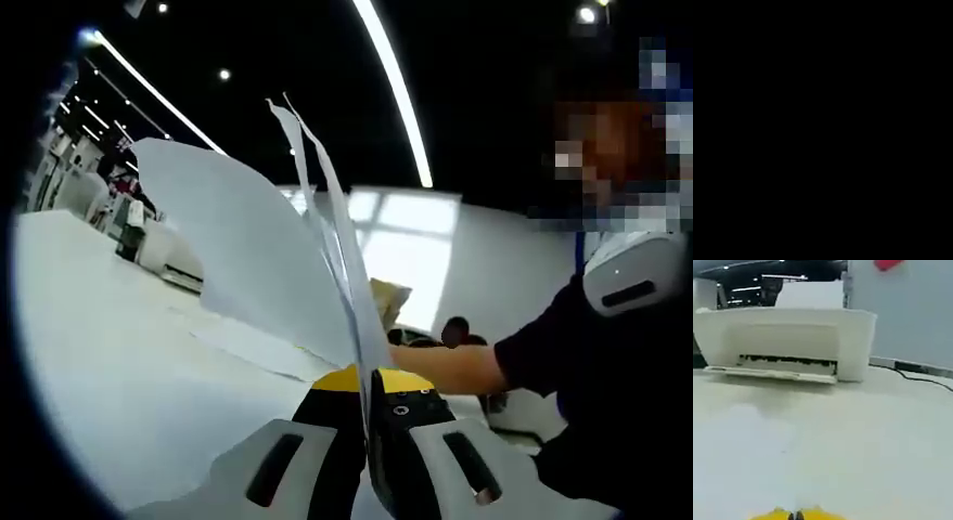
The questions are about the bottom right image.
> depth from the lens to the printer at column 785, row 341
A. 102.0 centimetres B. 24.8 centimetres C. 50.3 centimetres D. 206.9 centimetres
C
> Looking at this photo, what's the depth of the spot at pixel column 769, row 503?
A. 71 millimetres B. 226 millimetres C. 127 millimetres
C
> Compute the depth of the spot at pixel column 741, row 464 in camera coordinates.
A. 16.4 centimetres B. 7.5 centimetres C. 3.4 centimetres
A
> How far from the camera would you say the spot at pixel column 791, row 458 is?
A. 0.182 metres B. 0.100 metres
A
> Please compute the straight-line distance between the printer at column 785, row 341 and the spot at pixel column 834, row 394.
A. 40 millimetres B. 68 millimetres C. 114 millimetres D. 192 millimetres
D
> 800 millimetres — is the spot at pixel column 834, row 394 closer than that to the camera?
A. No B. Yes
B
